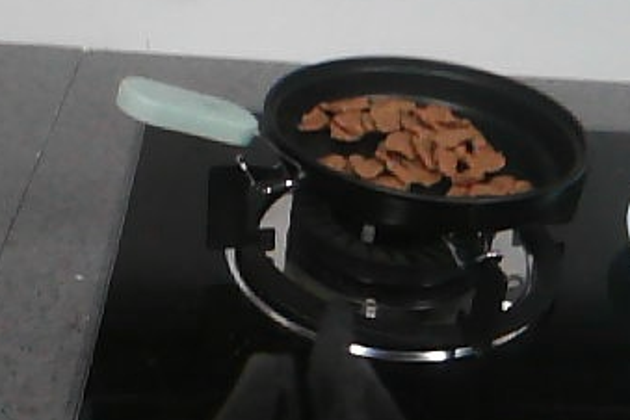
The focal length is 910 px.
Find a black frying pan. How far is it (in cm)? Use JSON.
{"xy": [525, 123], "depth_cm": 50.3}
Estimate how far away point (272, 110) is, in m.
0.465
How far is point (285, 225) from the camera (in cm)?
49.3
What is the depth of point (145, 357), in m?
0.425
